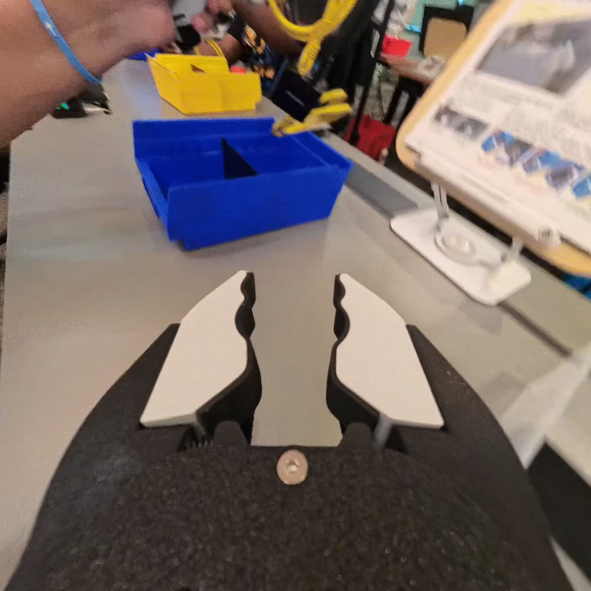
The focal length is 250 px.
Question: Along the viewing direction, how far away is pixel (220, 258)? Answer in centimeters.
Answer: 36.4 centimeters

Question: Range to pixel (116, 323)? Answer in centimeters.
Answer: 27.6 centimeters

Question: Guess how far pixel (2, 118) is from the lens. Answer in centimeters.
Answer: 24.6 centimeters

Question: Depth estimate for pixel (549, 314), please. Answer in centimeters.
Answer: 39.0 centimeters

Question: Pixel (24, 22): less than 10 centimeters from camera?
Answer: no

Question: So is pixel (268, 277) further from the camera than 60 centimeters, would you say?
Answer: no

